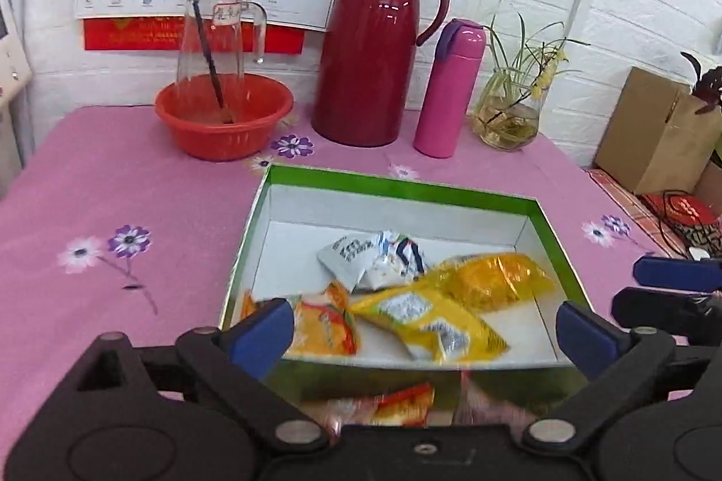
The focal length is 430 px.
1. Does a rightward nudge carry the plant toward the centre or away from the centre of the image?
Away from the centre
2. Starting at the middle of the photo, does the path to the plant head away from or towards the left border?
Away from
